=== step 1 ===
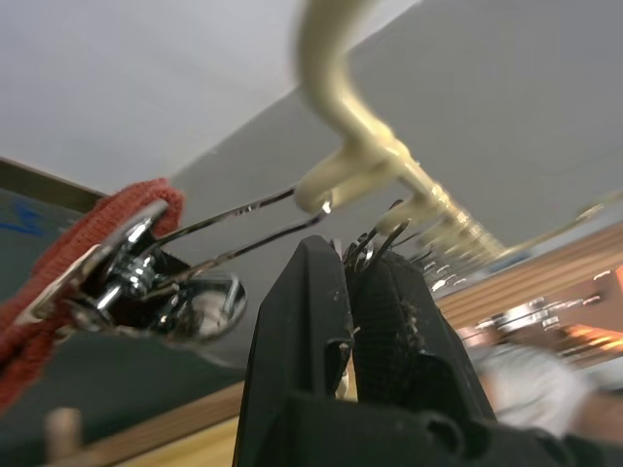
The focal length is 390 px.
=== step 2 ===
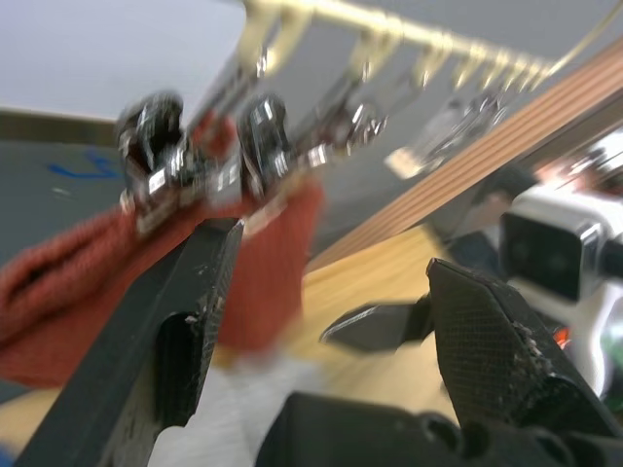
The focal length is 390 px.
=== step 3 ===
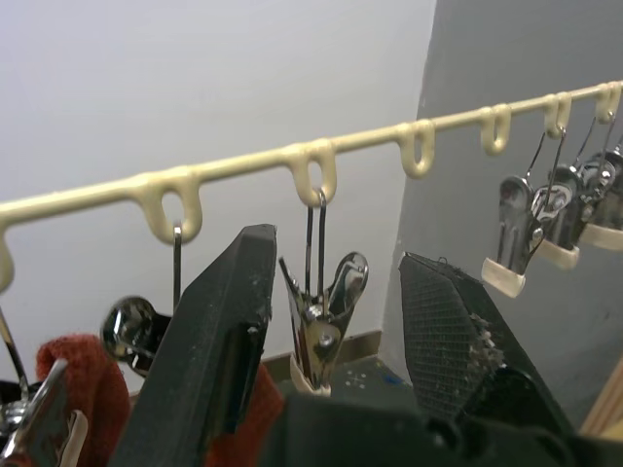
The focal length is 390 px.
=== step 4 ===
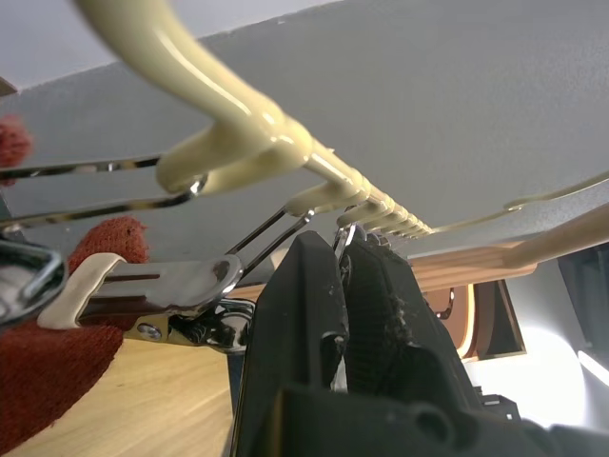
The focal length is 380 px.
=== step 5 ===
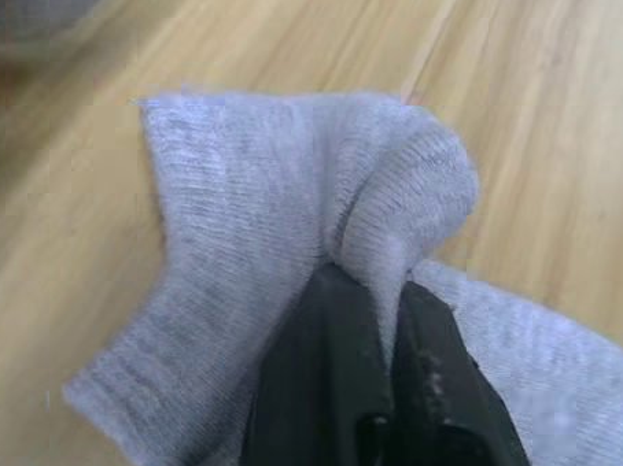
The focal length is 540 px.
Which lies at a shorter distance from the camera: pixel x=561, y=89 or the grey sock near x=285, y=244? The grey sock near x=285, y=244
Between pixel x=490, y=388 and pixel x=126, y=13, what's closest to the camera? Pixel x=490, y=388
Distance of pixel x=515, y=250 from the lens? Around 129 mm
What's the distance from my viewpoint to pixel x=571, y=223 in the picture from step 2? Around 159 mm
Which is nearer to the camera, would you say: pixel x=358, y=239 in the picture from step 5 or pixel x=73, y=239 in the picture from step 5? Pixel x=358, y=239 in the picture from step 5
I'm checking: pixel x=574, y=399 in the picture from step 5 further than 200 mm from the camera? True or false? False
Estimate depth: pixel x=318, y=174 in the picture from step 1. Around 91 mm
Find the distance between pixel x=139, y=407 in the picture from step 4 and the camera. Around 355 mm
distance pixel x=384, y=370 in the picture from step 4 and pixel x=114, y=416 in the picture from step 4 Around 347 mm
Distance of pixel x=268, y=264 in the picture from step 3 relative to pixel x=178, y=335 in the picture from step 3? Around 24 mm
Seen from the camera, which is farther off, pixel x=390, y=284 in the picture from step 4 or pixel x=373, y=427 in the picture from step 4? Pixel x=390, y=284 in the picture from step 4
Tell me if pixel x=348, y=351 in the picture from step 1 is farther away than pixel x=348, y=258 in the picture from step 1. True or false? False
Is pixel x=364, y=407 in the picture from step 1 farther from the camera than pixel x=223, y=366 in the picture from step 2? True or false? False
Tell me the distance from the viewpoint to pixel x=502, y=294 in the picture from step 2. Around 82 mm
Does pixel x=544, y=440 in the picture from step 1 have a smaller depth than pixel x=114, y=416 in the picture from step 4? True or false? True
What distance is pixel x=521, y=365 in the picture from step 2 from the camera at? Around 68 mm
